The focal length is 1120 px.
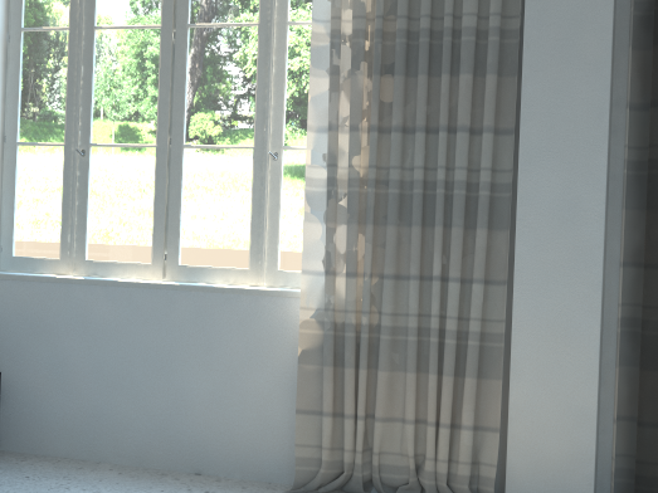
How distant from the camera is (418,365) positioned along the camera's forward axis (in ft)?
16.5

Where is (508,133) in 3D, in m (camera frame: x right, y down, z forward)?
(0.79, -0.50, 4.92)

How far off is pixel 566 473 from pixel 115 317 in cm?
233

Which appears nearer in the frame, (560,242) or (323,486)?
(560,242)

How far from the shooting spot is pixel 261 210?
5.45 meters

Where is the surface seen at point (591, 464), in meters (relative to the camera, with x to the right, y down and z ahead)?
(1.11, 0.92, 4.73)

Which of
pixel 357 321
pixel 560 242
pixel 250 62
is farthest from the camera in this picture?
pixel 250 62

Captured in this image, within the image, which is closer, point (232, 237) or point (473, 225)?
point (473, 225)

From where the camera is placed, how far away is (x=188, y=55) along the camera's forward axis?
558 centimetres

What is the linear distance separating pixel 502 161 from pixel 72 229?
228 cm

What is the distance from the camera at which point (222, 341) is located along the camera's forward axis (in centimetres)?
541

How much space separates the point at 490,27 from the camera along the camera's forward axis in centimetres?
489

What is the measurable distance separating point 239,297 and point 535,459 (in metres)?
1.58

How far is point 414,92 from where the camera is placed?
506 cm

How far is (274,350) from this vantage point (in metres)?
5.32

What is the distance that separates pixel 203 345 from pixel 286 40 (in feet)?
5.04

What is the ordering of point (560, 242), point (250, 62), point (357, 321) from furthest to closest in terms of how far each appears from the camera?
point (250, 62), point (357, 321), point (560, 242)

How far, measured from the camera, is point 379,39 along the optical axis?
5053 mm

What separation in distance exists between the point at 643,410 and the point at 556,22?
168 cm

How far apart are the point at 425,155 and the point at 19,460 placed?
253cm

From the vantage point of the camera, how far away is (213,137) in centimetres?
553

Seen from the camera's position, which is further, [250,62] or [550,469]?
[250,62]

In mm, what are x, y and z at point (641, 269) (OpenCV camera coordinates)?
(1330, 99, 4762)
